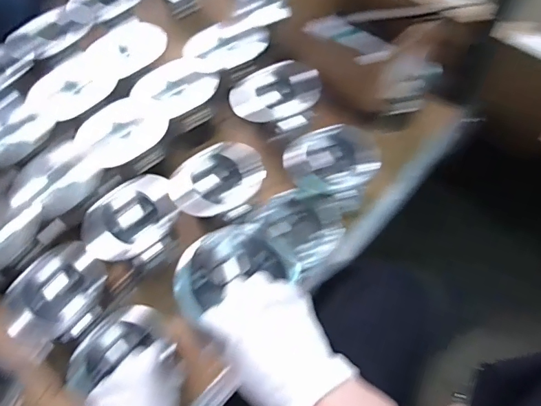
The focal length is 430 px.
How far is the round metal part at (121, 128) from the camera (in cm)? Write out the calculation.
Opposite edges: (97, 159), (164, 112)
Real size ≈ 13.2 cm
Size in pixels = √((164 − 97)² + (159 − 112)²) = 82 px
Depth = focal length × real size ÷ size in pixels = 430 × 13.2 ÷ 82 = 69.2 cm
